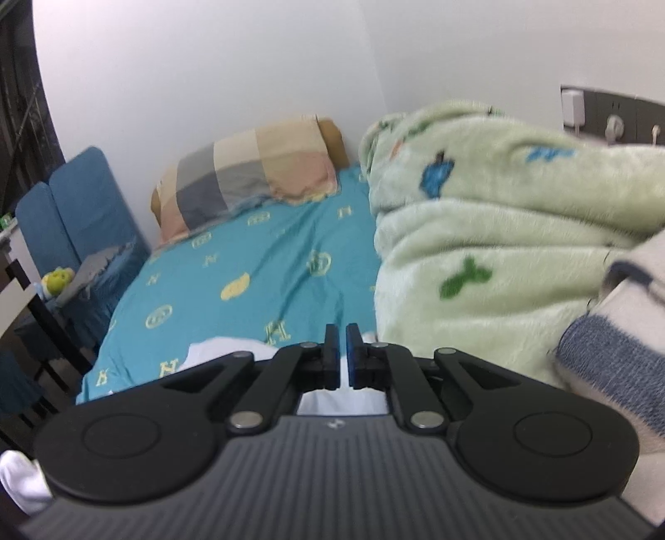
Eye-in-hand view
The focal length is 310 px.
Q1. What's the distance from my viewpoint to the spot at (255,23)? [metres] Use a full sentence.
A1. In this image, the depth of the spot at (255,23) is roughly 0.900m.

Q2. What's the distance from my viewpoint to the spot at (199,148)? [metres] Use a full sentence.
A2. In this image, the depth of the spot at (199,148) is roughly 1.035m.

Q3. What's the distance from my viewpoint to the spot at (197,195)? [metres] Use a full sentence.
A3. In this image, the depth of the spot at (197,195) is roughly 0.939m.

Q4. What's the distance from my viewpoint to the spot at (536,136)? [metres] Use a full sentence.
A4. In this image, the depth of the spot at (536,136) is roughly 0.245m.

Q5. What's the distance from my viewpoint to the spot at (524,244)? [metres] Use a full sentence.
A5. In this image, the depth of the spot at (524,244) is roughly 0.212m.

